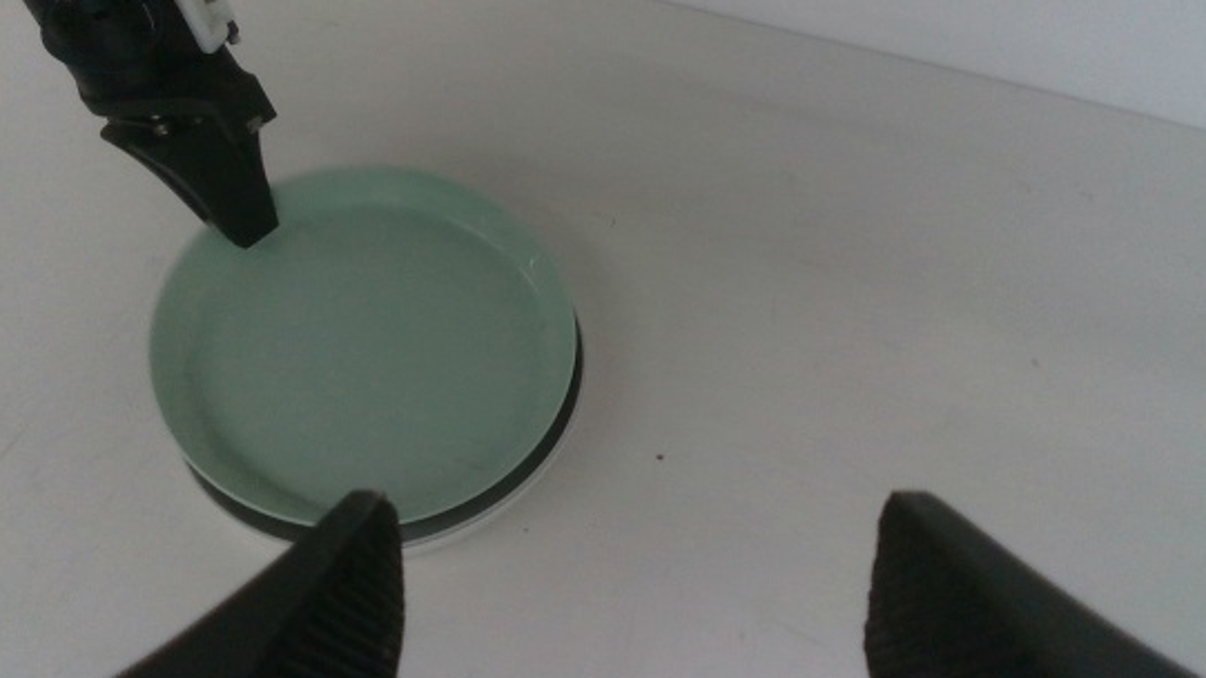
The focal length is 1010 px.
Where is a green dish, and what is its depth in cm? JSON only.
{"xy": [364, 357], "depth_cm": 48.5}
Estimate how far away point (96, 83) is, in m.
0.401
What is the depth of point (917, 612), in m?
0.103
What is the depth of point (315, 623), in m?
0.087
